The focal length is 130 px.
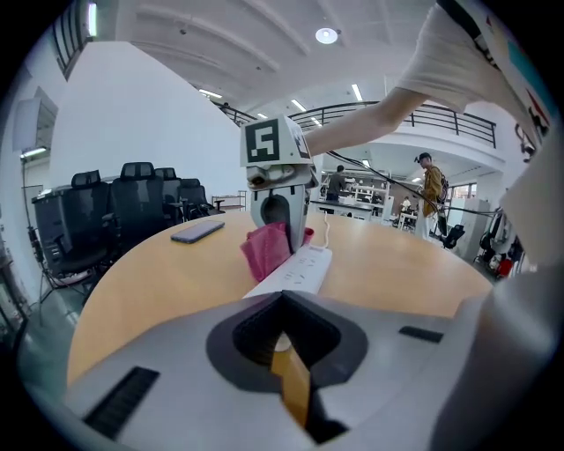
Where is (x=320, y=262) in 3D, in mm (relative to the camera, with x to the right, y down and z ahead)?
(58, 53, 189)

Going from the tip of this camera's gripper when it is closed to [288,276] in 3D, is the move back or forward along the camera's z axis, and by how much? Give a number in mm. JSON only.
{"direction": "forward", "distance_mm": 43}

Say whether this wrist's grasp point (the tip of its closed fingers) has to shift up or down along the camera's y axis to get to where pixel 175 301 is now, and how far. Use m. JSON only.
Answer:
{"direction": "down", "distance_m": 0.039}

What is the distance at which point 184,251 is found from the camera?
0.240 metres

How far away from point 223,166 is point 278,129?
9.566ft

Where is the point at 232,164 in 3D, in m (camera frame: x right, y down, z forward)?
(-1.095, -1.383, 2.723)

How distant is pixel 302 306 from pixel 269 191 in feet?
0.577

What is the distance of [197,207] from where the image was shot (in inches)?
71.03

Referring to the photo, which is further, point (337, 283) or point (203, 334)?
point (337, 283)

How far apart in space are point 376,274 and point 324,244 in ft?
0.491

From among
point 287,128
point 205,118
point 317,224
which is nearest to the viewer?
point 287,128

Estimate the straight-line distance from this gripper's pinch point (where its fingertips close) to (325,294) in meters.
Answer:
0.084

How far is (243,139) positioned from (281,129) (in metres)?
0.064

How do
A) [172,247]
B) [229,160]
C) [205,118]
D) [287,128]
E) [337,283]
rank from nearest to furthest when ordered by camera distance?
[287,128]
[337,283]
[172,247]
[205,118]
[229,160]

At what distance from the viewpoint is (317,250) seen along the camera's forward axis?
221 mm

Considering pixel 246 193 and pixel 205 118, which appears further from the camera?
pixel 246 193

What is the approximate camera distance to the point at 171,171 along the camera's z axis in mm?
1440

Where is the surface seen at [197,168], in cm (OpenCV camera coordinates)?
(-153.1, -105.6, 210.4)

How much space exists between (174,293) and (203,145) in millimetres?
2823

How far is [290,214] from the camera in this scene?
0.663ft

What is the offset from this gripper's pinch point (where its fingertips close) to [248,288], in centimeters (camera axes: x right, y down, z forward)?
(-5.3, 3.1, 5.7)

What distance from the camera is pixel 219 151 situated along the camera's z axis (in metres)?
2.381

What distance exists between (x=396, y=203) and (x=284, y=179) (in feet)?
18.025

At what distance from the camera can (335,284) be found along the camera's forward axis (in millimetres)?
185

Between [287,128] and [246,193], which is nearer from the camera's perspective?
[287,128]

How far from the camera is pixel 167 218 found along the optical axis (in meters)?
1.215

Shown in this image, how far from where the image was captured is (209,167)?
229.2cm
